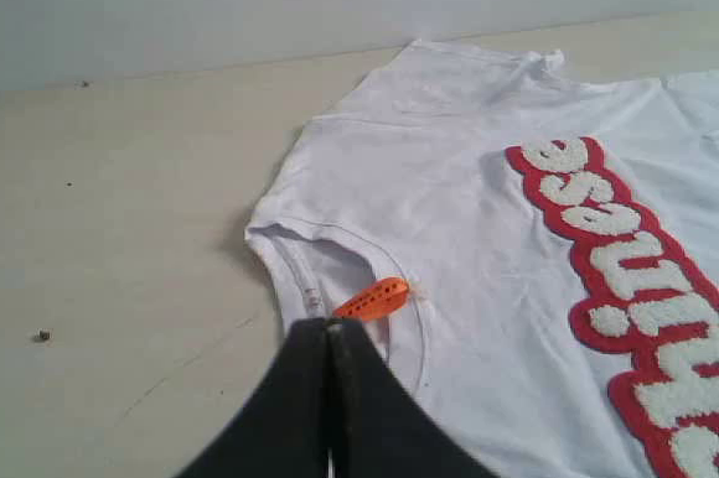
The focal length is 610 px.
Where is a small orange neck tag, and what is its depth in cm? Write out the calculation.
Location: (384, 297)
Opposite edges: (365, 290), (381, 317)
Size in the image = sqrt((381 - 365)^2 + (317 - 290)^2) = 31 px
Actual size ≈ 1.8 cm
Depth = focal length * actual size / size in the image = 610 * 1.8 / 31 = 35.4 cm
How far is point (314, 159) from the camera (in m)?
0.507
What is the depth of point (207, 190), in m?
0.486
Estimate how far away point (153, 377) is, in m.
0.342
